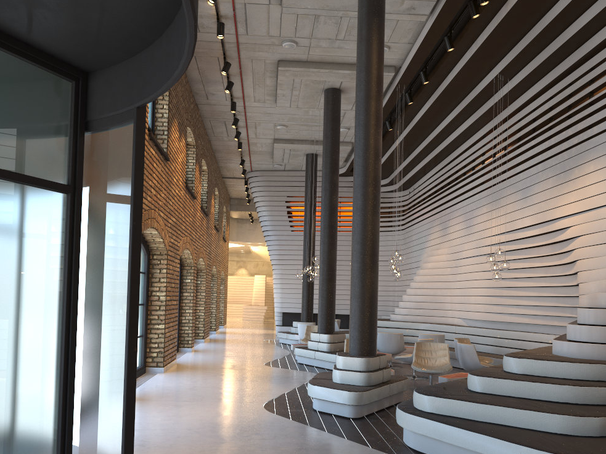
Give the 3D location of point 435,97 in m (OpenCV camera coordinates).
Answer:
(2.81, -2.72, 11.94)

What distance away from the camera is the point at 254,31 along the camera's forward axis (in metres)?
9.99

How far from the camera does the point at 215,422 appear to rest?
6021 mm

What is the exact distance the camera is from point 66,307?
3007 mm

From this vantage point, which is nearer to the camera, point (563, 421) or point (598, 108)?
point (563, 421)

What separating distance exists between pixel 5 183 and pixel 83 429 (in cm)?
141

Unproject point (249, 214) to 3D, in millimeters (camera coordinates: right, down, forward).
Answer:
(-2903, -689, 29899)

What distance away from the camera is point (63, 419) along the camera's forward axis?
9.63ft

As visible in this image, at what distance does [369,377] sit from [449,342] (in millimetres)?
6625

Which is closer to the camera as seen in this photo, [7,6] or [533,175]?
[7,6]

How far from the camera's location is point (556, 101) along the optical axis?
372 inches

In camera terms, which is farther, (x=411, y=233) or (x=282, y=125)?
(x=411, y=233)

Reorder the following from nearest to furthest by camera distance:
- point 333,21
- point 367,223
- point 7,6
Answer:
point 7,6, point 367,223, point 333,21

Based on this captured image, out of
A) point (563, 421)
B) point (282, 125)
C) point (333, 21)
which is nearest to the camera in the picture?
point (563, 421)

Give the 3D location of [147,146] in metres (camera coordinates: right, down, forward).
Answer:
(-2.33, -1.20, 8.25)

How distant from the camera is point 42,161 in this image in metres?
2.96

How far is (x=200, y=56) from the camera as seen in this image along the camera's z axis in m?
11.1

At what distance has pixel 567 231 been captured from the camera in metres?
8.78

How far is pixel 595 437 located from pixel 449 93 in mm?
8507

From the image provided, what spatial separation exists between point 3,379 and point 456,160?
43.4ft

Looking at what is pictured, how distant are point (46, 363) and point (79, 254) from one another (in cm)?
63

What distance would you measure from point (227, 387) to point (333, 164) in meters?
5.54

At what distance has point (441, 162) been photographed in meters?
15.7
